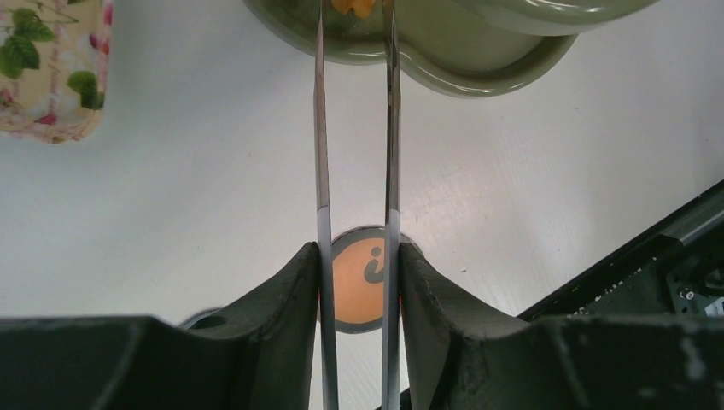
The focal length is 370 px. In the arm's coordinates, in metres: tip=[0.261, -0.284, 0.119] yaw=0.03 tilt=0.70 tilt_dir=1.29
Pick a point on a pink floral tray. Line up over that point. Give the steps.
Pink floral tray: pixel (54, 30)
Where the gripper would land: (323, 199)
Offset right in the picture: about -0.141 m
Offset up in the picture: about 0.100 m
Picture right, in the arm's axes = (cos(yaw), sin(yaw)) = (cos(0.03), sin(0.03)) = (1.000, 0.030)
Picture up, in the arm's axes = (-sin(yaw), cos(yaw)) = (-0.030, 1.000)
Move = offset right * picture right + offset up * picture up = -0.141 * (1.000, 0.030) + 0.100 * (-0.030, 1.000) = (-0.144, 0.096) m
Target = tip + move = (0.261, -0.284) + (-0.144, 0.096) = (0.117, -0.188) m
Distance to move = sqrt((-0.144)^2 + 0.096^2) = 0.173 m
Lined up to begin with (within 0.02 m)? 0.173 >= 0.02, so no
